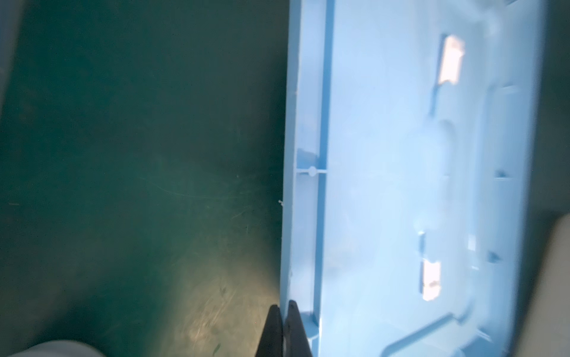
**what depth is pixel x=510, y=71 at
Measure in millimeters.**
167

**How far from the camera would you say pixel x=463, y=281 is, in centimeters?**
18.6

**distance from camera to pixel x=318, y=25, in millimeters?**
104

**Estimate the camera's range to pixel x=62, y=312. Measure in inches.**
6.2

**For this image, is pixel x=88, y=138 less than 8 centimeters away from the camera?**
Nope.

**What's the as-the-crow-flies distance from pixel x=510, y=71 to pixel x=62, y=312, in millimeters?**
411

